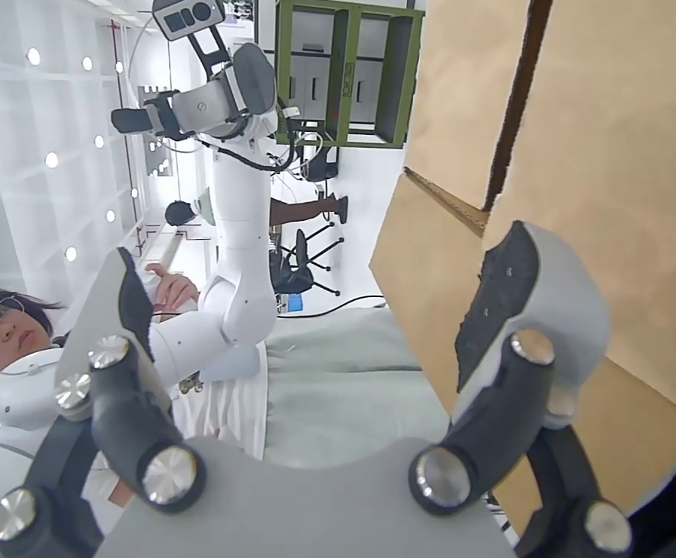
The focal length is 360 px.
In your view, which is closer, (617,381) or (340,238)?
(617,381)

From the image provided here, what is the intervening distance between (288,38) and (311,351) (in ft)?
4.404

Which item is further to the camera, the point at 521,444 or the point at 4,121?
the point at 4,121

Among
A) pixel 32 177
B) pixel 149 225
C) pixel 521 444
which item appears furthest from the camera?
pixel 149 225

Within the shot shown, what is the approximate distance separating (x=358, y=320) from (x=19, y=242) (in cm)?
543.1

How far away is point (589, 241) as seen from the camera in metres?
0.161

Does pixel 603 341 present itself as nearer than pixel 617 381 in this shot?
Yes

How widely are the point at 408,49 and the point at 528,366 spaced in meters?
1.965

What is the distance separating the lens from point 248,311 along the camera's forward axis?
57.1cm

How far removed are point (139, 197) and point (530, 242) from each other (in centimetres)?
760.6

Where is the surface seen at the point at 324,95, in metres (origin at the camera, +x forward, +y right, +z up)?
(1.803, -0.082, 0.976)

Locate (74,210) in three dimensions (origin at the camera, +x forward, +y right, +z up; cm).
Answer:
(518.8, -407.4, 102.2)

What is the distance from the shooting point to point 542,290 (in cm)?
7.9

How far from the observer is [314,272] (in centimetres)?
401.4

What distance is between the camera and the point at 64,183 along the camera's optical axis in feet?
16.050

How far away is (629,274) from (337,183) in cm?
362.9

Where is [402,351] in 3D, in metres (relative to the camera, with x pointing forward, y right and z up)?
(0.821, 0.134, -0.155)

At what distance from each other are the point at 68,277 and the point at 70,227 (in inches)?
30.08

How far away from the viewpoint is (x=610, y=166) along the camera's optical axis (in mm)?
144

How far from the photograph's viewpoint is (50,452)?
71 mm

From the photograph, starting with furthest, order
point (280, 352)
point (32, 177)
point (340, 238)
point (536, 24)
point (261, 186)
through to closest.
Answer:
point (32, 177), point (340, 238), point (280, 352), point (261, 186), point (536, 24)

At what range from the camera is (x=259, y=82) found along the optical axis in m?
0.287

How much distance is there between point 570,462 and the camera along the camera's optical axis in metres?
0.079
